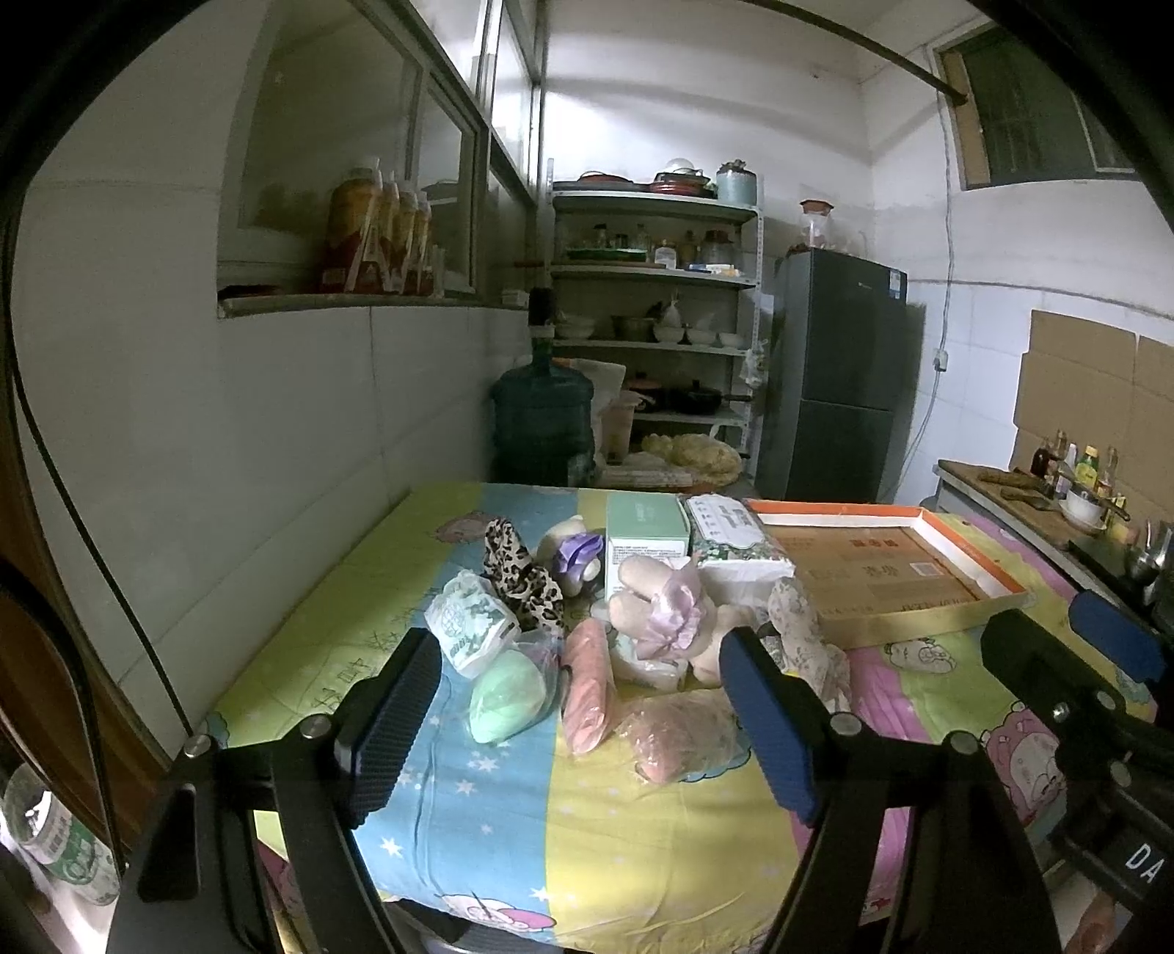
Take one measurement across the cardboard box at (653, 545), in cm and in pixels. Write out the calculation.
Actual span ~ 6.4 cm
Opposite edges: (606, 544), (688, 546)
Span in pixels = sqrt((688 - 606)**2 + (546 - 544)**2) = 82 px
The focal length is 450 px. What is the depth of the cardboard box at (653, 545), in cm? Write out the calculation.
Distance = focal length * actual span / span in pixels = 450 * 6.4 / 82 = 35.1 cm
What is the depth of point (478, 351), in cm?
95.4
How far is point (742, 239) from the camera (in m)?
1.90
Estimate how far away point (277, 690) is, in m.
0.26
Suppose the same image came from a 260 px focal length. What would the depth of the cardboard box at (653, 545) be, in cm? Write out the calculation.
Distance = focal length * actual span / span in pixels = 260 * 6.4 / 82 = 20.3 cm
